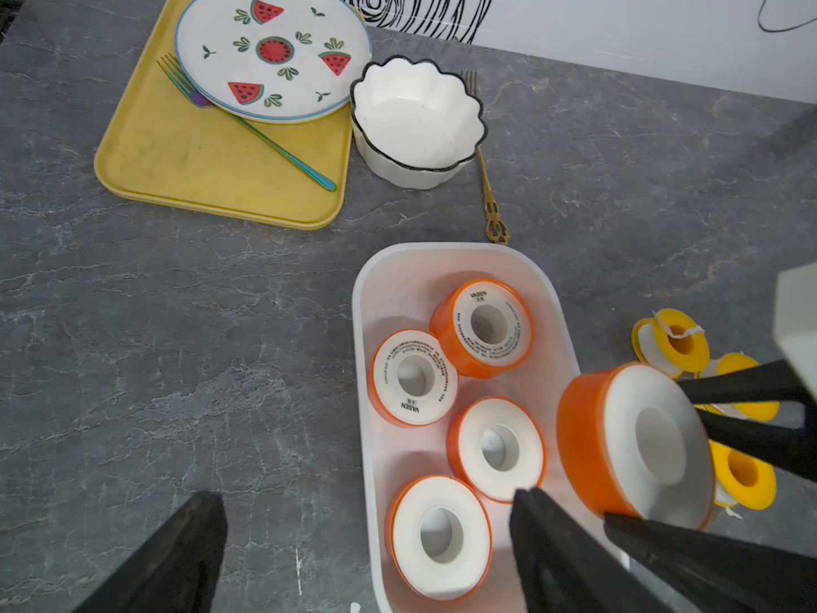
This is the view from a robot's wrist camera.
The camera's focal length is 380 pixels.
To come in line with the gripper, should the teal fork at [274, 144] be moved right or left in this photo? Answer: Right
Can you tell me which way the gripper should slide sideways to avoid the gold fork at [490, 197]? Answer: Left
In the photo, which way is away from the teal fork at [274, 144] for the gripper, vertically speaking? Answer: Down
